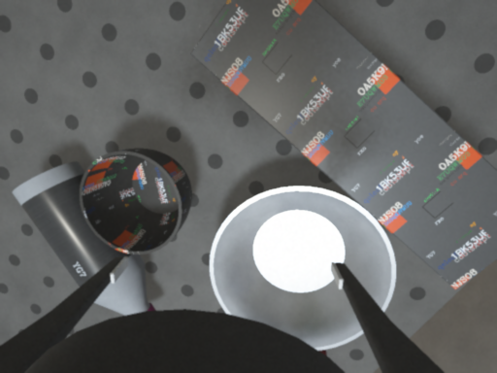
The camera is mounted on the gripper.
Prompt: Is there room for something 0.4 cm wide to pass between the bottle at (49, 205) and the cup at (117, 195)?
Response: yes

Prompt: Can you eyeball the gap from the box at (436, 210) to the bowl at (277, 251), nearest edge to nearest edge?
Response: 0.5 cm

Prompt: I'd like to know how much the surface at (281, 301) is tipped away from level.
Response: 42°

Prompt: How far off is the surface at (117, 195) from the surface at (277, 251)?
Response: 18.0 cm

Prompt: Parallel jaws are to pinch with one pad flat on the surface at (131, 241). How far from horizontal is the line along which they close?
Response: 3°

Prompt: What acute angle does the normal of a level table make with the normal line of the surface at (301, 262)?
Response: 0°

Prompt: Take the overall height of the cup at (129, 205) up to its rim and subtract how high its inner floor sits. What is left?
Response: 6.4 cm

